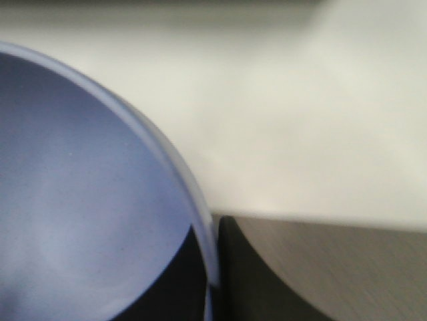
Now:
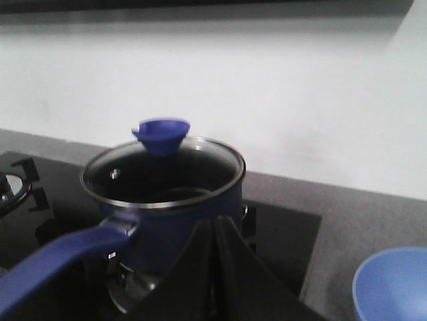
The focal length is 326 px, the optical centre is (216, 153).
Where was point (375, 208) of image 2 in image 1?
[285, 247]
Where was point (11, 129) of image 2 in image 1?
out of view
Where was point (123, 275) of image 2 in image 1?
out of view
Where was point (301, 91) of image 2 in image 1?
[172, 107]
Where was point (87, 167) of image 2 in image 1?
out of view
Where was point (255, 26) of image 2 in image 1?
[75, 13]
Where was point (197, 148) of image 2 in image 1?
out of view
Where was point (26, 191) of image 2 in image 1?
out of view
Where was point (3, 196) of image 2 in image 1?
out of view
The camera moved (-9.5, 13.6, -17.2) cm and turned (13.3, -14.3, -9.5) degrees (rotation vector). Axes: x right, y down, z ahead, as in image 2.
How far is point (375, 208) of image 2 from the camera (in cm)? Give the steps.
Same point in image 1: (285, 247)
Lens distortion: small
With the camera's turn undone = (285, 247) rotated by (-13.3, 14.3, 9.5) degrees = (363, 370)
Shift in y = 370 - 208 = 162 px
Pixels from centre = 370 - 153 = 217 px
Depth = (focal length × move down - pixels from centre × move ahead) / shift = (326 × 13.6 - 217 × (-17.2)) / 162 = (4433.6 - (-3732.4)) / 162 = 8166 / 162 = 50.4 cm
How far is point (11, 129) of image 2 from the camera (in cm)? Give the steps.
Same point in image 1: out of view, so can't triangulate
Estimated depth ≈ 92.1 cm
